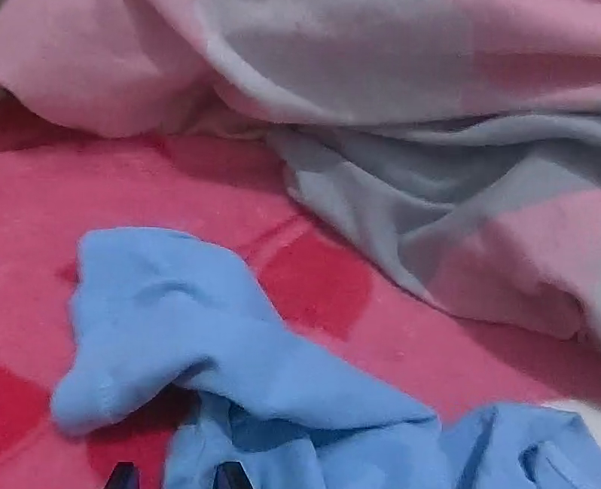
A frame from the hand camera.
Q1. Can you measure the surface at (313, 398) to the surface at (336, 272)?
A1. My estimate is 3.4 inches.

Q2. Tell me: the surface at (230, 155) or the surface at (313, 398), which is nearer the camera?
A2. The surface at (313, 398).

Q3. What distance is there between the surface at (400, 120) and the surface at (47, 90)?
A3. It comes to 5.8 inches.

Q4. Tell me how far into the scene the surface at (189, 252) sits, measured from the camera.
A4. Close to 7.5 inches.

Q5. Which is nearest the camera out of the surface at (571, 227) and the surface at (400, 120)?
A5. The surface at (571, 227) is nearer the lens.

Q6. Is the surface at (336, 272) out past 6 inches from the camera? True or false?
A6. true

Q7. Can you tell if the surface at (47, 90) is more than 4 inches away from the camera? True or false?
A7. true

